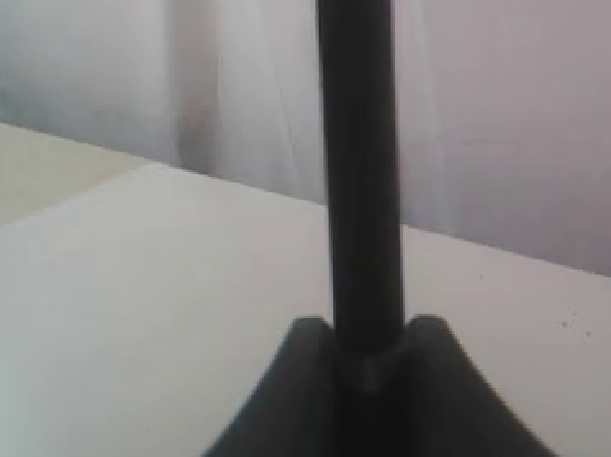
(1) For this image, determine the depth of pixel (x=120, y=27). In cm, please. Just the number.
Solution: 135.0
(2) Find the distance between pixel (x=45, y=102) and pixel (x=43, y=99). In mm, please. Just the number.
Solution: 8
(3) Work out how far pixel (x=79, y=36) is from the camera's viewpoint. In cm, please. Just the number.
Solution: 148.2
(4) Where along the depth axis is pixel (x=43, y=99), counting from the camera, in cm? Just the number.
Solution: 172.1
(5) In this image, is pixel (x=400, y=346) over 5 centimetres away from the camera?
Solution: Yes.
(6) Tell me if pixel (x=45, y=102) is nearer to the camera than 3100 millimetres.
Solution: Yes.
